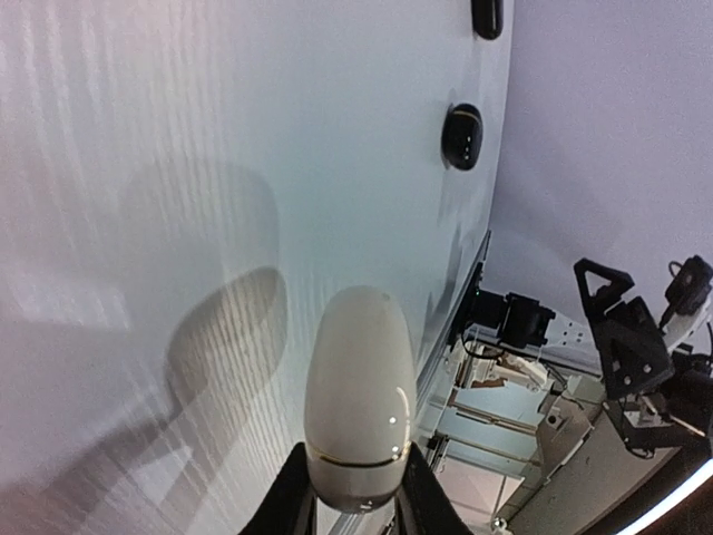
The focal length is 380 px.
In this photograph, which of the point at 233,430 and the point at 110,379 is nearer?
the point at 110,379

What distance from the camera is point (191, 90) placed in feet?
0.228

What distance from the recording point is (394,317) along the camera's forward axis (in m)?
0.082

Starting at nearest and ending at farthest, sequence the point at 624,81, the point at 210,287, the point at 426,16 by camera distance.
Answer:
1. the point at 210,287
2. the point at 426,16
3. the point at 624,81

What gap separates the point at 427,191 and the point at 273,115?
0.170m

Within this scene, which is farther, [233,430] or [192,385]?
[233,430]

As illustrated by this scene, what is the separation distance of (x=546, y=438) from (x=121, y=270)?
46.56 inches

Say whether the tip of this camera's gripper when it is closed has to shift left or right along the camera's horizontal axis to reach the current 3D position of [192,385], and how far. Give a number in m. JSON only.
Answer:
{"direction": "left", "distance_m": 0.043}

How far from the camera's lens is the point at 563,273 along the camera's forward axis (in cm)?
75.6

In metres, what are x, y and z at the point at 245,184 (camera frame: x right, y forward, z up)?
(-0.028, 0.094, 0.020)

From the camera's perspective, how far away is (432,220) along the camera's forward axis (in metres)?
0.281

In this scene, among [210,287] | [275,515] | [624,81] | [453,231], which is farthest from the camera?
[624,81]

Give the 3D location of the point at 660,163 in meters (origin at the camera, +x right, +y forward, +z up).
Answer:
(0.584, 0.544, 0.188)

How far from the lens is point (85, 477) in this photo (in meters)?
0.062

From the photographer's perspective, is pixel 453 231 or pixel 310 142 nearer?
pixel 310 142

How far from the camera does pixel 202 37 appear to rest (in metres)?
0.067

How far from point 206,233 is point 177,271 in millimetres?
12

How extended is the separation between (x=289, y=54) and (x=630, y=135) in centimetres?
72.9

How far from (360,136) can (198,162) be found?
8.0 centimetres

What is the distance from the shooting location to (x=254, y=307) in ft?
0.363

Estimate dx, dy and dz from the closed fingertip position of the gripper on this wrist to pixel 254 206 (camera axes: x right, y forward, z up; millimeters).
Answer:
(-27, 7, 68)

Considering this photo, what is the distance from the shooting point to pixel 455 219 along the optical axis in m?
0.369

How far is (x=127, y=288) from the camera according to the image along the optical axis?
6.8 cm

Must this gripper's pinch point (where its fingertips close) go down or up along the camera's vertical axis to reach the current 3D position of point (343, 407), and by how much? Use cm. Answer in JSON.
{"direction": "up", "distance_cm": 2.6}

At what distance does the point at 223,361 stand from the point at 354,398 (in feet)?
0.167

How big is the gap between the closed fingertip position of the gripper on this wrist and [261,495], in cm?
8.0

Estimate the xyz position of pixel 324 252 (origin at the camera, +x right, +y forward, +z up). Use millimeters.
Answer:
(-11, 142, 4)
